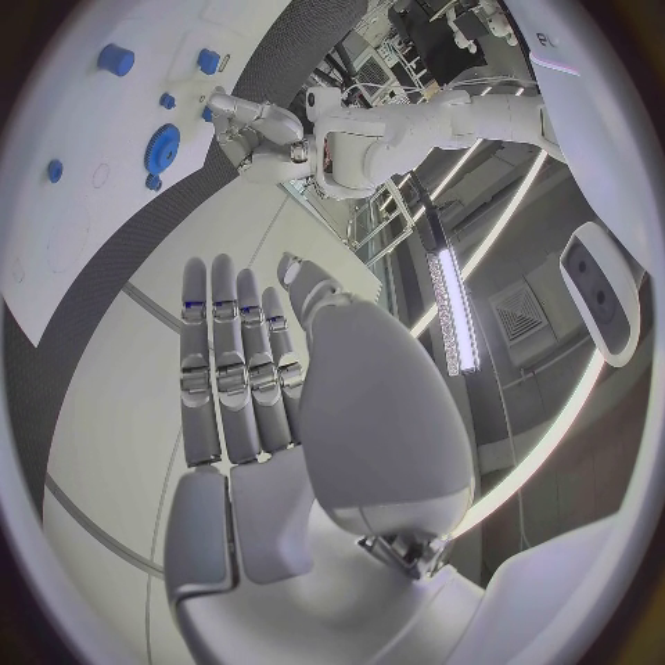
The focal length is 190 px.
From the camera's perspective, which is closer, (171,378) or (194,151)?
(194,151)

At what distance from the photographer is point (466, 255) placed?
2.315m

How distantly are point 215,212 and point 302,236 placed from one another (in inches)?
24.03

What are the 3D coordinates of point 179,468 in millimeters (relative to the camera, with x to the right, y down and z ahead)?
(-909, 674, 834)

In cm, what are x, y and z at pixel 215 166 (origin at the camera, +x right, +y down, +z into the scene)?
(-26.8, -32.2, 33.9)

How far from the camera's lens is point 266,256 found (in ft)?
4.233

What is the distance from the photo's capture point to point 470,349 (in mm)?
501

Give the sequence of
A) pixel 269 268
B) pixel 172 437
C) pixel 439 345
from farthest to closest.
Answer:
pixel 439 345
pixel 269 268
pixel 172 437

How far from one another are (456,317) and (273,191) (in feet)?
4.066

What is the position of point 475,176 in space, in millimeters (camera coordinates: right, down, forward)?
(2692, -2260, 2292)

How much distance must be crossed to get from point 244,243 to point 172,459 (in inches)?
48.44

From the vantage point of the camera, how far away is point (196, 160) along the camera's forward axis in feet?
0.796

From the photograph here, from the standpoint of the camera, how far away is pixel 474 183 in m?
2.321

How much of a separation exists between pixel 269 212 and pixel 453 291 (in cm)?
119.4

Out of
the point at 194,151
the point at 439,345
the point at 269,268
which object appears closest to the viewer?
the point at 194,151

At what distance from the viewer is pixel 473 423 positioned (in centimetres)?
191.6

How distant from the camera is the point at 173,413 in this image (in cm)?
88.4

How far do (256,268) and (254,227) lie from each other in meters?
0.232

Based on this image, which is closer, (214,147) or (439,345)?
(214,147)

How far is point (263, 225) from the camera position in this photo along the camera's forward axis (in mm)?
1207

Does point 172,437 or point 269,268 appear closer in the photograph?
point 172,437

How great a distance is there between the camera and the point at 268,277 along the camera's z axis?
1.330 meters

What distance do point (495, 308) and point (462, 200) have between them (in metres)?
1.818
